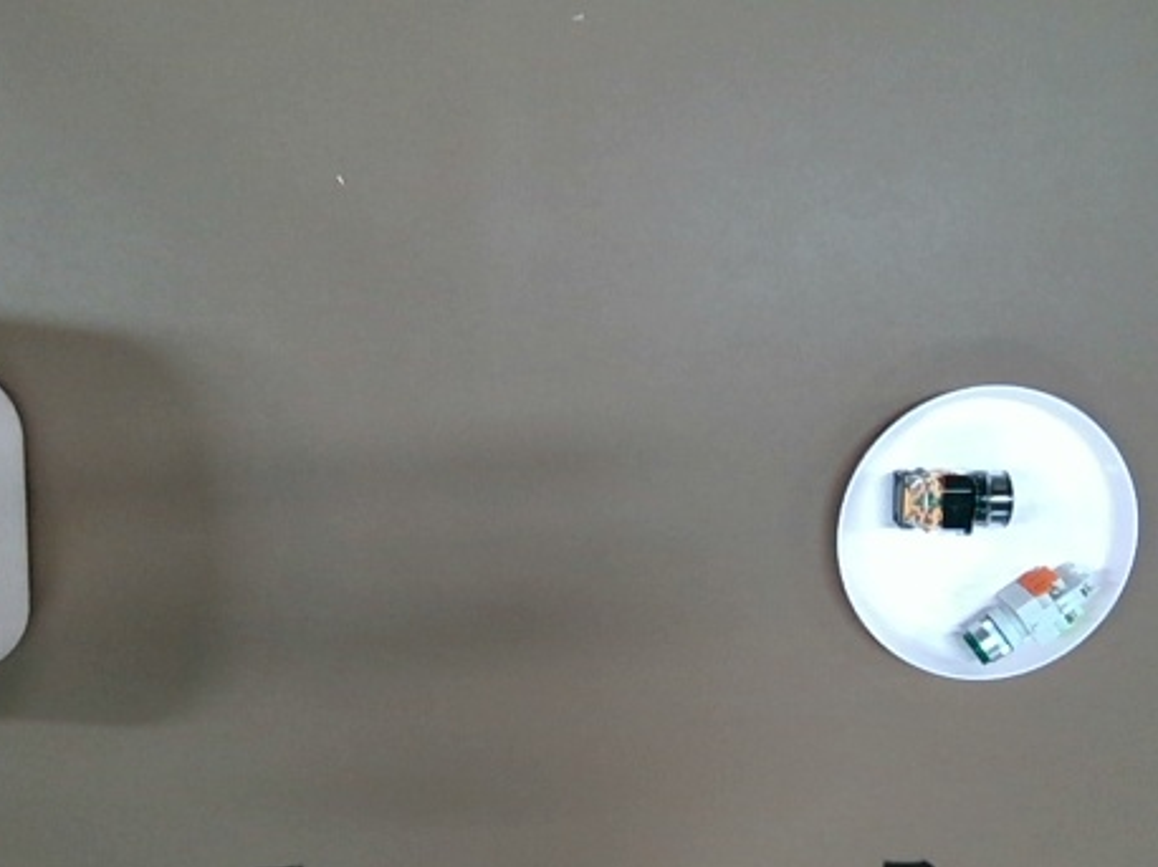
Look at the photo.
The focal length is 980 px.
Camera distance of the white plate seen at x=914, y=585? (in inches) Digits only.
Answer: 24.3
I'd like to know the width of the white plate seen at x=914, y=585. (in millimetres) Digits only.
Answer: 185
